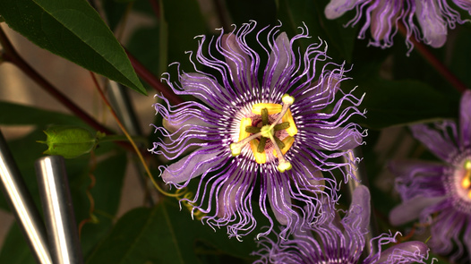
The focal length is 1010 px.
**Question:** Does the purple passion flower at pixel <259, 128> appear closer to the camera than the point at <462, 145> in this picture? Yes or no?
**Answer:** yes

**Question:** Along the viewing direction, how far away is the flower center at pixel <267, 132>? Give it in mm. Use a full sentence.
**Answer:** From where the picture was taken, the flower center at pixel <267, 132> is about 353 mm away.

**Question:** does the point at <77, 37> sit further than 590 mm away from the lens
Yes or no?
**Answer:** no

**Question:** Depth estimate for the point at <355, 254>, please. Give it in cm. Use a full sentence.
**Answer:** The point at <355, 254> has a depth from the camera of 38.3 cm.

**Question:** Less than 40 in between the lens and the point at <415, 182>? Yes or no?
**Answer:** yes

